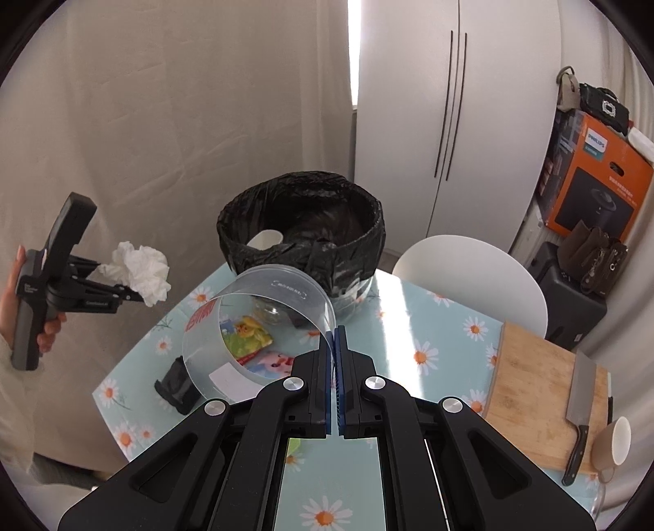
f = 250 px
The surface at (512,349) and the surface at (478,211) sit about 100.3 centimetres from each other.
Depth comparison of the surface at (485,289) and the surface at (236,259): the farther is the surface at (485,289).
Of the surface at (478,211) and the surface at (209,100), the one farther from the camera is the surface at (478,211).
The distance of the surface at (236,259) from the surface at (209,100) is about 53.8 centimetres.
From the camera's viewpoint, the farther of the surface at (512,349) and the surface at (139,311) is the surface at (139,311).
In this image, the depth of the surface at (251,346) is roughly 35.4 centimetres.
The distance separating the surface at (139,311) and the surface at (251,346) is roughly 47.0 centimetres.
